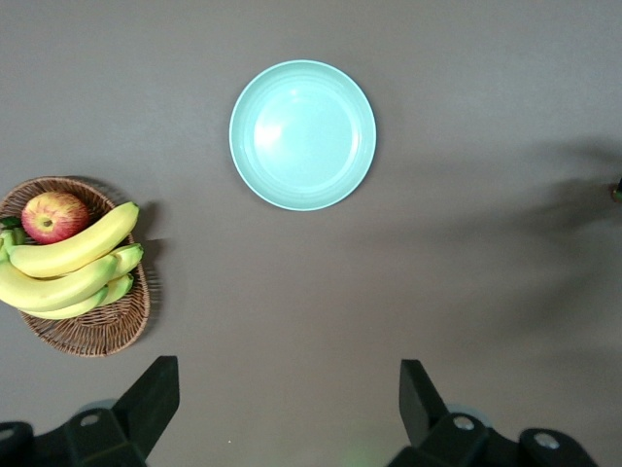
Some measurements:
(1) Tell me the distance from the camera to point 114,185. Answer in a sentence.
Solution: The depth is 550 mm.
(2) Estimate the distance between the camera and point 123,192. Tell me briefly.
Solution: 552 mm, roughly.
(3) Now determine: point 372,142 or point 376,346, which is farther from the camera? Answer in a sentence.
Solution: It would be point 376,346.
